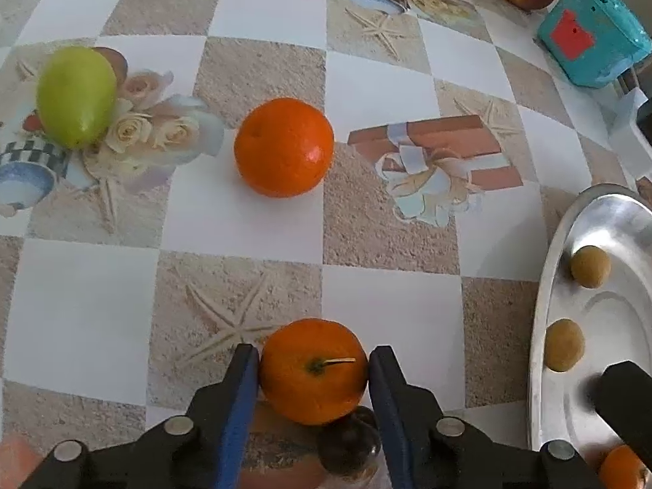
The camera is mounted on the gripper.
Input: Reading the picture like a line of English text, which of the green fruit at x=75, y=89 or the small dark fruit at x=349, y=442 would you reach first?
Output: the green fruit
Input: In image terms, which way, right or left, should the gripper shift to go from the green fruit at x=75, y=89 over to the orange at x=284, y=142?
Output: right
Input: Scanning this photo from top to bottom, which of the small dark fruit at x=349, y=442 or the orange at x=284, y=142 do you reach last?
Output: the small dark fruit
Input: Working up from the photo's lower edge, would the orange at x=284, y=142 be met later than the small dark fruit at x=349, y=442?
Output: yes
